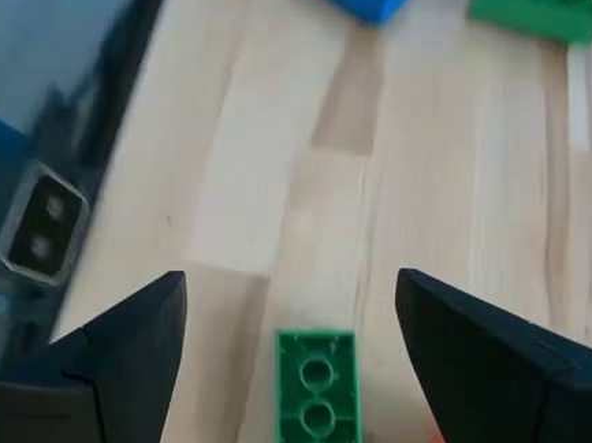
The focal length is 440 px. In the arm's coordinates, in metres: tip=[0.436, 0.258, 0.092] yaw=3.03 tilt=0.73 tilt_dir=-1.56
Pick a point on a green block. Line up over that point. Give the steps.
Green block: at (317, 360)
Spot straight below the gripper: (299, 324)
Error right in the picture ≈ 0.008 m
Error up in the picture ≈ -0.014 m
Picture right, in the arm's axes = (cos(yaw), sin(yaw)) = (cos(3.03), sin(3.03)) = (-0.994, 0.111)
Picture up, in the arm's axes = (-sin(yaw), cos(yaw)) = (-0.111, -0.994)
Move = error right × picture right + error up × picture up = 0.008 × (-0.994, 0.111) + (-0.014) × (-0.111, -0.994) = (-0.006, 0.015) m
New position = tip + move = (0.436, 0.258) + (-0.006, 0.015) = (0.430, 0.273) m
Distance to move = √((-0.006)² + 0.015²) = 0.016 m
Lined up to begin with (within 0.02 m)? 0.016 < 0.02, so yes
